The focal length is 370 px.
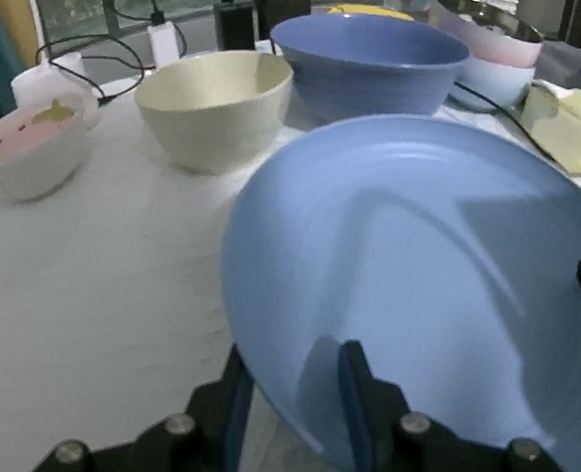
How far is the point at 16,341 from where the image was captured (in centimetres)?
17.0

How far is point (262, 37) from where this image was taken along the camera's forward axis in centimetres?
55.2

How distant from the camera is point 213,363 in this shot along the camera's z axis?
168 millimetres

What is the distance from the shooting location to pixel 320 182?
0.171m

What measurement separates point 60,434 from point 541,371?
22.1 cm

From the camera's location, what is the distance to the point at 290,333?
0.124 metres

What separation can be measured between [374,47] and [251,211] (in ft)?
0.896

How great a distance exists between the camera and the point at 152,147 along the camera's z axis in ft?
1.008

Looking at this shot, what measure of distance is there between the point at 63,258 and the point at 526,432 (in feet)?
0.898

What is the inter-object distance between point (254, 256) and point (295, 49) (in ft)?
0.561

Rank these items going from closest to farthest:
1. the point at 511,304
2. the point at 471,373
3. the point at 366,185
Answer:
the point at 471,373 < the point at 511,304 < the point at 366,185

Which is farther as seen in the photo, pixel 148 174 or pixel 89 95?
pixel 89 95

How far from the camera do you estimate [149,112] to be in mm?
225

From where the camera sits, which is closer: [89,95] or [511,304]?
[511,304]

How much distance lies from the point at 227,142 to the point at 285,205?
105 mm

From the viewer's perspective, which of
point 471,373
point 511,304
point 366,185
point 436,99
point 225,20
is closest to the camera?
point 471,373

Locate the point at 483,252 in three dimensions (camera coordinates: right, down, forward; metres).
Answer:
(0.093, 0.007, 0.163)

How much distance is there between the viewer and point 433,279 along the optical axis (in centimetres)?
15.1

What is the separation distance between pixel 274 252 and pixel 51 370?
13.8cm

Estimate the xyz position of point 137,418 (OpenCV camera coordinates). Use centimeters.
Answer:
(-7.1, 8.3, 14.6)

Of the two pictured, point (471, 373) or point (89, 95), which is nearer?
point (471, 373)

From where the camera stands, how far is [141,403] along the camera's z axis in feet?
0.497

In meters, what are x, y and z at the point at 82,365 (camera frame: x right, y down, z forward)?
(-0.109, 0.065, 0.164)
